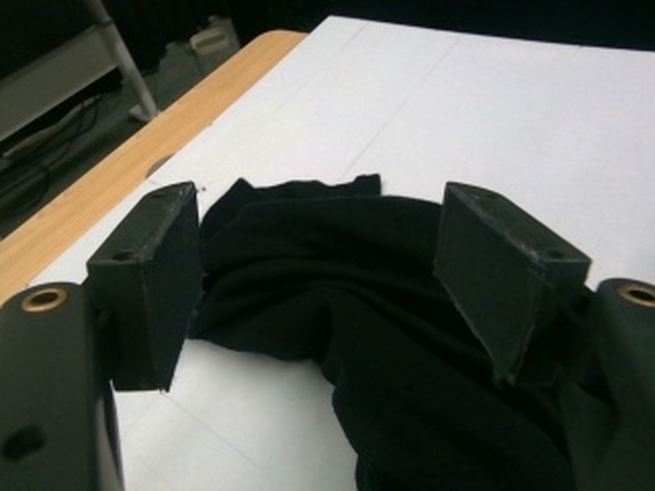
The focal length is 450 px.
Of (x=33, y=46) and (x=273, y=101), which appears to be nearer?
(x=273, y=101)

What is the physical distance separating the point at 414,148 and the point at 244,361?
0.640 feet

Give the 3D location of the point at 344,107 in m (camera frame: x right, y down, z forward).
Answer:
(0.014, -0.117, 0.380)

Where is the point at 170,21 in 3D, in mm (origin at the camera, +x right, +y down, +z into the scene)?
(-670, -956, 1843)

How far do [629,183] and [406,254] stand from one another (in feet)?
0.549

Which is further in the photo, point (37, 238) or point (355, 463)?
point (37, 238)

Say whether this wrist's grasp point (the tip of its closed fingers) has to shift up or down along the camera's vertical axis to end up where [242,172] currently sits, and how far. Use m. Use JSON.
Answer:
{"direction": "up", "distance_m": 0.053}

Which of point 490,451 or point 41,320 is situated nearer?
point 41,320

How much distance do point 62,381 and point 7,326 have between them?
0.062 feet

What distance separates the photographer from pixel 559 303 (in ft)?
0.262

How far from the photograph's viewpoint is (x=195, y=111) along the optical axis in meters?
0.439

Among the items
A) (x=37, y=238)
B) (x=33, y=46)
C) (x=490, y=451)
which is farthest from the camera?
(x=33, y=46)

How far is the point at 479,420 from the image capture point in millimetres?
150

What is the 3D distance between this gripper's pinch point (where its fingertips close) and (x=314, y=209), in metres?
0.114

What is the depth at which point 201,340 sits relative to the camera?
253 mm

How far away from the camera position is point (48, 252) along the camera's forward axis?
1.087 feet

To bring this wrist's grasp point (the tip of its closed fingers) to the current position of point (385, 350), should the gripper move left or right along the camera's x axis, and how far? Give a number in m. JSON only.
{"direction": "right", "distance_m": 0.024}

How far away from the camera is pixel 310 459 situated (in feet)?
0.674

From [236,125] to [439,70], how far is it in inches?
7.19

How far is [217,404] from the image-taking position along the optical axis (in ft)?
0.750

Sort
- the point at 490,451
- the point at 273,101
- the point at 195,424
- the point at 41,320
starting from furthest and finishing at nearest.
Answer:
the point at 273,101 → the point at 195,424 → the point at 490,451 → the point at 41,320

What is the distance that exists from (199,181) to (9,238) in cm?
17.5

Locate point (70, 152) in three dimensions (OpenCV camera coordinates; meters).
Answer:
(-0.961, -0.348, 1.588)

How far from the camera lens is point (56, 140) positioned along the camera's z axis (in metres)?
1.655

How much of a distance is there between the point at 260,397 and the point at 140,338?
163 millimetres

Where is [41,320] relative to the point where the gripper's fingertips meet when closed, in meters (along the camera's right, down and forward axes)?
(-0.042, 0.016, -0.041)

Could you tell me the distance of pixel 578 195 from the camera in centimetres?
28.1
